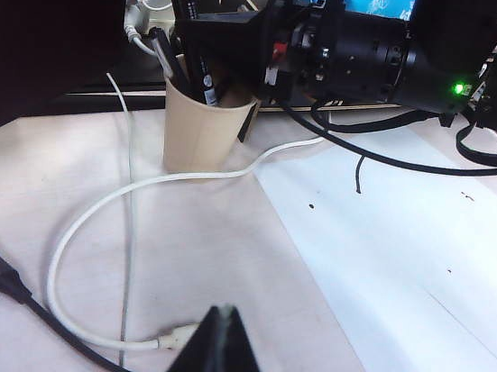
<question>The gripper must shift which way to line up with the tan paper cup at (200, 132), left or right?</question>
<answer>Going by the photo, left.</answer>
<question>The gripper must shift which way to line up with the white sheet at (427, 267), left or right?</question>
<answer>Going by the photo, right.</answer>
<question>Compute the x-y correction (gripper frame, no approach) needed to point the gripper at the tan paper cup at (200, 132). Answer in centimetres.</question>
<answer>You'd move 4 centimetres left and 6 centimetres down.</answer>
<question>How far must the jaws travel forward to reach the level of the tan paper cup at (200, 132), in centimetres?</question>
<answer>Around 23 centimetres forward.</answer>
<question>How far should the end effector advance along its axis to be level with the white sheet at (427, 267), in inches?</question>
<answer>Still 8 inches.</answer>
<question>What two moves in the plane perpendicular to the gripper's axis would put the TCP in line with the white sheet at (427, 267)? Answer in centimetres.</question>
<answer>Go 15 centimetres right and 19 centimetres down.</answer>
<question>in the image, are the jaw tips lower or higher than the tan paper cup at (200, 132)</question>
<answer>The jaw tips are lower in the image.</answer>
